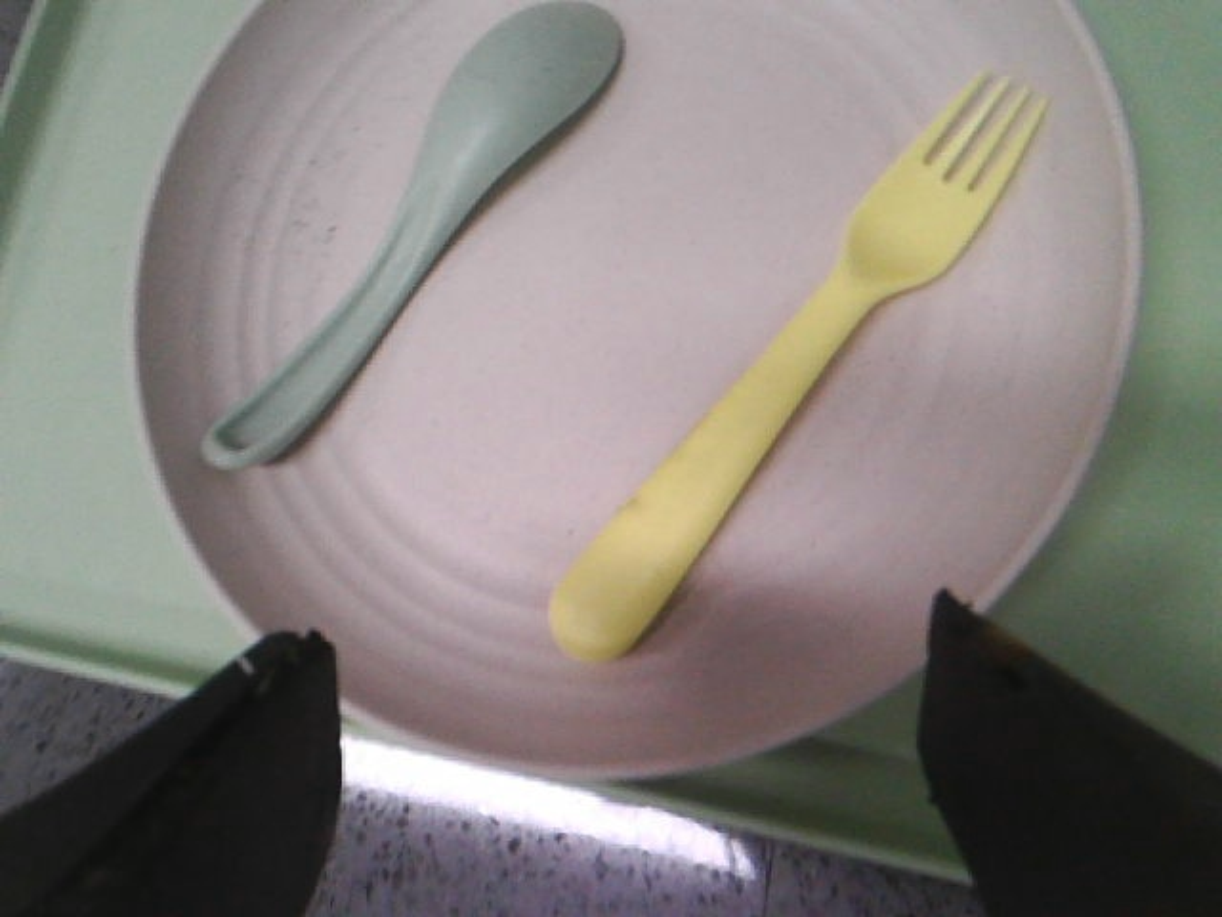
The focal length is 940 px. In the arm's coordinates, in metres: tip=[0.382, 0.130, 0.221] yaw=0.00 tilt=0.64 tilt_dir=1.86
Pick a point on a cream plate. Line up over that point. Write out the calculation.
Cream plate: pixel (600, 304)
Where the gripper would land: (710, 687)
Error right in the picture ≈ -0.024 m
Error up in the picture ≈ 0.092 m
Picture right, in the arm's axes = (cos(yaw), sin(yaw)) = (cos(0.00), sin(0.00)) = (1.000, 0.000)
Picture up, in the arm's axes = (-sin(yaw), cos(yaw)) = (0.000, 1.000)
Move = error right * picture right + error up * picture up = -0.024 * (1.000, 0.000) + 0.092 * (0.000, 1.000) = (-0.024, 0.092) m
Goal = tip + move = (0.382, 0.130) + (-0.024, 0.092) = (0.358, 0.222) m
Distance to move = sqrt((-0.024)^2 + 0.092^2) = 0.095 m
Lined up before moving (within 0.02 m)? 0.095 >= 0.02, so no
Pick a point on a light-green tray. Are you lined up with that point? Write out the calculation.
Light-green tray: pixel (104, 597)
Where the gripper would land: (710, 687)
Error right in the picture ≈ -0.157 m
Error up in the picture ≈ 0.025 m
Picture right, in the arm's axes = (cos(yaw), sin(yaw)) = (cos(0.00), sin(0.00)) = (1.000, 0.000)
Picture up, in the arm's axes = (-sin(yaw), cos(yaw)) = (0.000, 1.000)
Move = error right * picture right + error up * picture up = -0.157 * (1.000, 0.000) + 0.025 * (0.000, 1.000) = (-0.157, 0.025) m
Goal = tip + move = (0.382, 0.130) + (-0.157, 0.025) = (0.225, 0.155) m
Distance to move = sqrt((-0.157)^2 + 0.025^2) = 0.159 m
Lined up (within 0.02 m)? 0.159 >= 0.02, so no
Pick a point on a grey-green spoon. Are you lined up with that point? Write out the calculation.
Grey-green spoon: pixel (527, 77)
Where the gripper would land: (710, 687)
Error right in the picture ≈ -0.038 m
Error up in the picture ≈ 0.146 m
Picture right, in the arm's axes = (cos(yaw), sin(yaw)) = (cos(0.00), sin(0.00)) = (1.000, 0.000)
Picture up, in the arm's axes = (-sin(yaw), cos(yaw)) = (0.000, 1.000)
Move = error right * picture right + error up * picture up = -0.038 * (1.000, 0.000) + 0.146 * (0.000, 1.000) = (-0.038, 0.146) m
Goal = tip + move = (0.382, 0.130) + (-0.038, 0.146) = (0.344, 0.276) m
Distance to move = sqrt((-0.038)^2 + 0.146^2) = 0.151 m
Lined up (within 0.02 m)? 0.151 >= 0.02, so no
